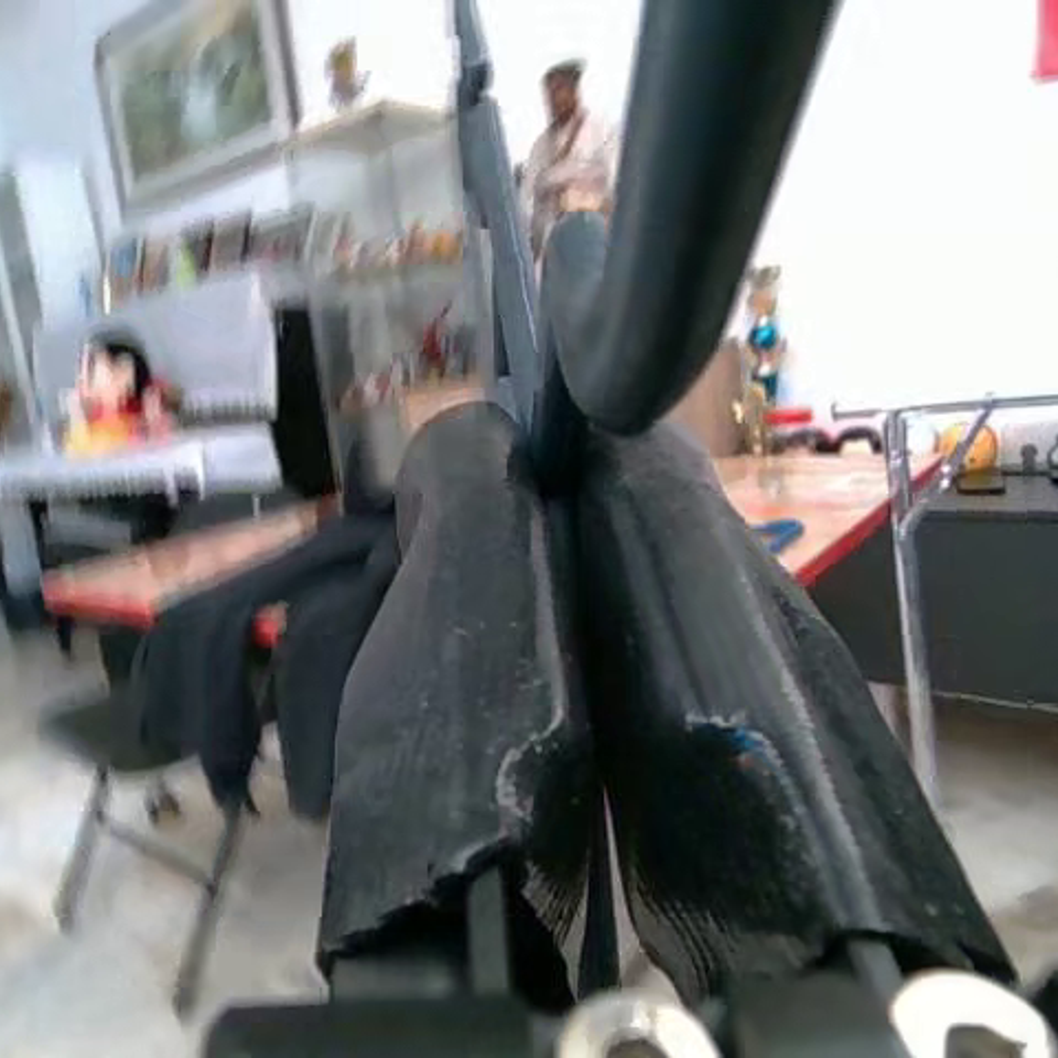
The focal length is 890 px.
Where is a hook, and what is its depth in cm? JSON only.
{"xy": [695, 199], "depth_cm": 5.7}
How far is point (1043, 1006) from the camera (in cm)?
5.9
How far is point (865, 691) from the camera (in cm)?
6.4
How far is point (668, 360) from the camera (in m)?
0.07
